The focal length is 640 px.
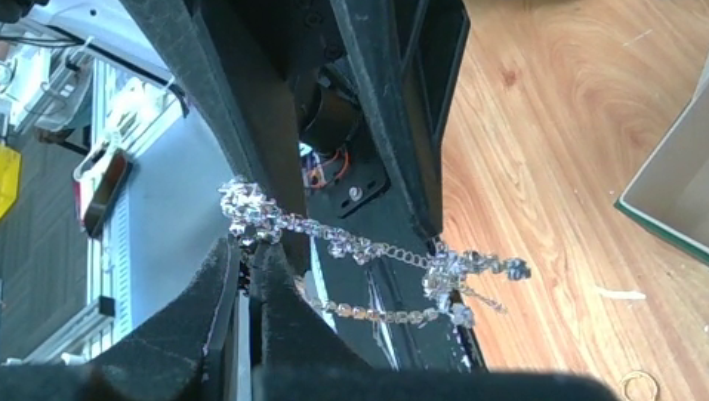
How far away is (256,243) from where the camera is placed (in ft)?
0.443

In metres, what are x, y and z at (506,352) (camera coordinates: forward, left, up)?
(0.497, -0.111, -0.113)

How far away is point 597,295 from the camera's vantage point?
46.7 centimetres

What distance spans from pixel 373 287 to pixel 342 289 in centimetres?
4.5

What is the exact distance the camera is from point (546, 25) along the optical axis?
1.854ft

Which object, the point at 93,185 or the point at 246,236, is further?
the point at 93,185

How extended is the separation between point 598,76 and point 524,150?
7.9 centimetres

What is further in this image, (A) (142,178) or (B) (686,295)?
(A) (142,178)

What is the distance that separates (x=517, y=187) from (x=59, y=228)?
119.18 inches

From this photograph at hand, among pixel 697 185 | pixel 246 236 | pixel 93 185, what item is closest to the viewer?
pixel 246 236

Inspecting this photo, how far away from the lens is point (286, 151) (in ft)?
0.582

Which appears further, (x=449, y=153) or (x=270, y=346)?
(x=449, y=153)

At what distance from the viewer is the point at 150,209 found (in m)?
0.940

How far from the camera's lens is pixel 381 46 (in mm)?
147

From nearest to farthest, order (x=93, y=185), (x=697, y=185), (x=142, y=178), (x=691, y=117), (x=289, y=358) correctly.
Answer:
1. (x=289, y=358)
2. (x=691, y=117)
3. (x=697, y=185)
4. (x=142, y=178)
5. (x=93, y=185)

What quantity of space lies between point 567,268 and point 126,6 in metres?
0.406

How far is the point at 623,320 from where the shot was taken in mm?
451

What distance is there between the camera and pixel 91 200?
3.421 feet

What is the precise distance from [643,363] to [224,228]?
50.0 centimetres

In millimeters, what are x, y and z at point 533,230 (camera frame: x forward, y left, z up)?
(515, -137, -22)

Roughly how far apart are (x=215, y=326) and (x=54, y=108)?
1555 mm

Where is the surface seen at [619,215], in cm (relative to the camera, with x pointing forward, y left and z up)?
(47.5, -18.5, -1.0)

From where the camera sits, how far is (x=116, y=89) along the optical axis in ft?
3.834
